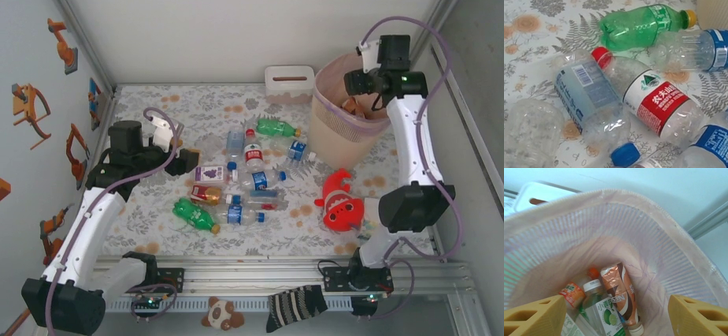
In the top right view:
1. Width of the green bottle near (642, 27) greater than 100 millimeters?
Nope.
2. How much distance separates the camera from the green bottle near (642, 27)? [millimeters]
437
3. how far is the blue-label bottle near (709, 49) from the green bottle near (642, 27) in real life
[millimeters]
105
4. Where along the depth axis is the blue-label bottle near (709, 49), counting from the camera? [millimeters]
433
